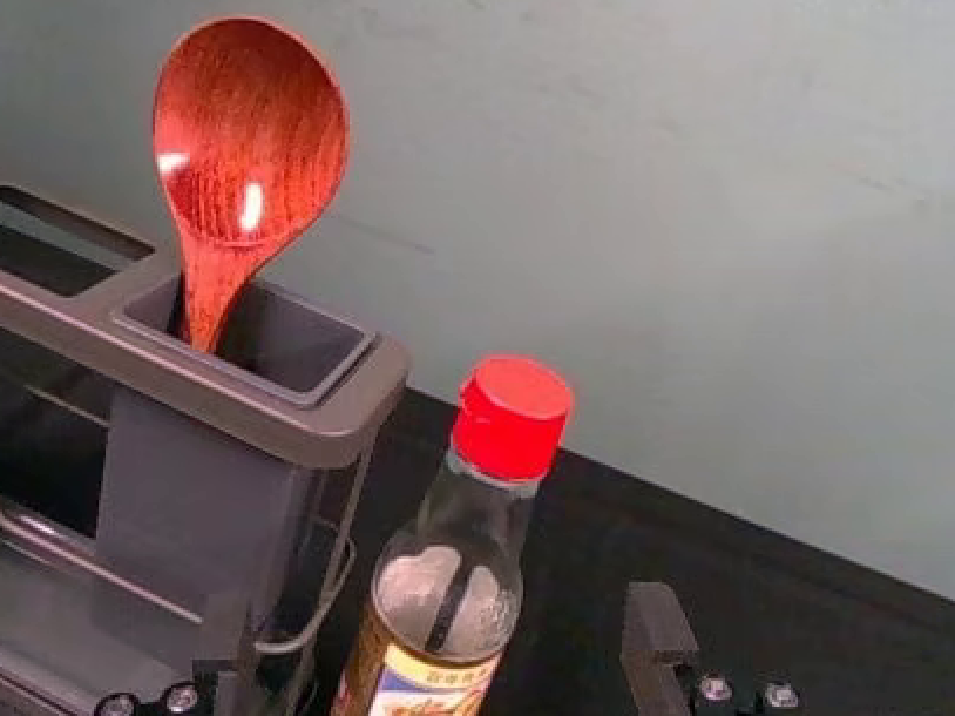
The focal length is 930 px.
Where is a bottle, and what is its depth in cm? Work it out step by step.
Pixel: (437, 613)
Edge pixels: (381, 554), (519, 606)
Apparent size = √((519 − 381)² + (606 − 554)²) = 147 px
Physical size ≈ 4.6 cm
Depth = focal length × physical size ÷ apparent size = 930 × 4.6 ÷ 147 = 29.1 cm
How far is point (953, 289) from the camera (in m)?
0.73
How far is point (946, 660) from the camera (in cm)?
47.4
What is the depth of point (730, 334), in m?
0.81
